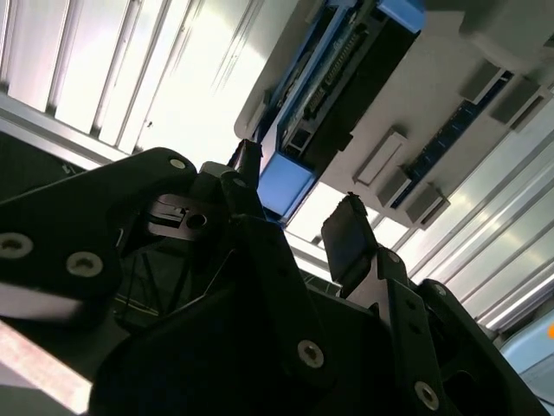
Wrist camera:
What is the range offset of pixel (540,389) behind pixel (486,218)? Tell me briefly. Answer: From the viewpoint, pixel (540,389) is farther than pixel (486,218) by approximately 0.093 m.
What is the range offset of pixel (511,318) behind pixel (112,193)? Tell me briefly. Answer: From the viewpoint, pixel (511,318) is farther than pixel (112,193) by approximately 0.340 m.
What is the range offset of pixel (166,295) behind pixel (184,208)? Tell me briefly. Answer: From the viewpoint, pixel (166,295) is farther than pixel (184,208) by approximately 1.215 m.
